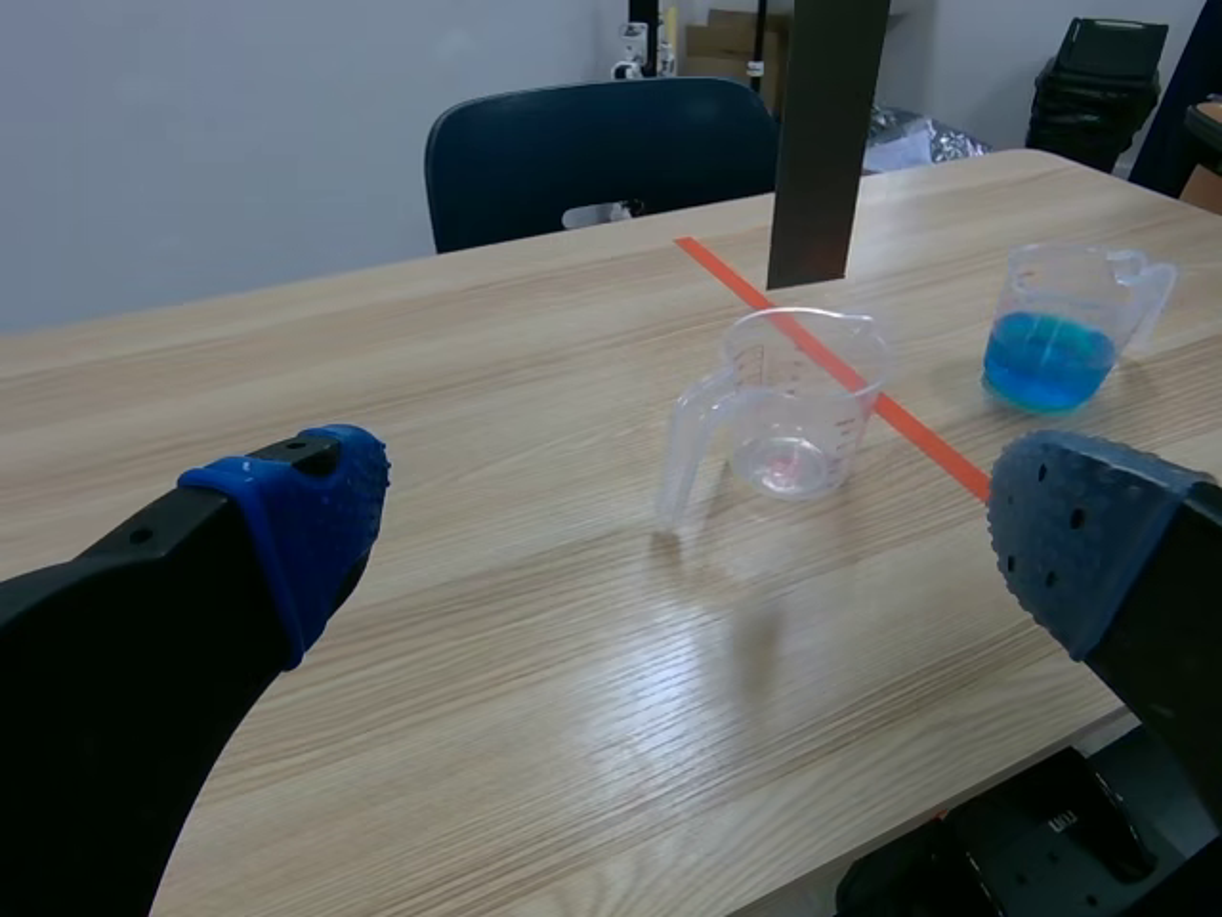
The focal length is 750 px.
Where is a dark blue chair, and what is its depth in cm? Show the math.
Position in the image: (594, 161)
Opposite edges: (587, 84), (608, 200)
Apparent size = √((608 − 587)² + (200 − 84)²) = 118 px
True size ≈ 12.1 cm
Depth = focal length × true size / apparent size = 750 × 12.1 / 118 = 76.9 cm
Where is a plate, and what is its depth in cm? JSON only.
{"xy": [821, 134], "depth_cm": 32.6}
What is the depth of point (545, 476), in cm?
45.6
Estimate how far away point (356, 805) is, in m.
0.300
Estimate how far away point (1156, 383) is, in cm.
53.8
